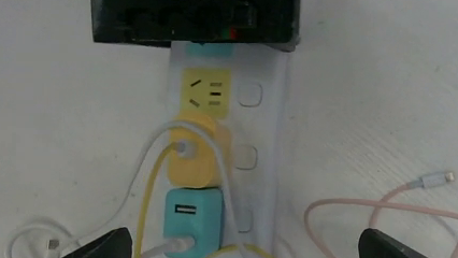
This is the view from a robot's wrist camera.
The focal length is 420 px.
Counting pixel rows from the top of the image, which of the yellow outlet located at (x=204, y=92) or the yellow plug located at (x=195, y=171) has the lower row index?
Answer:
the yellow outlet
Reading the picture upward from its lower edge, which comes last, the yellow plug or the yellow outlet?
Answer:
the yellow outlet
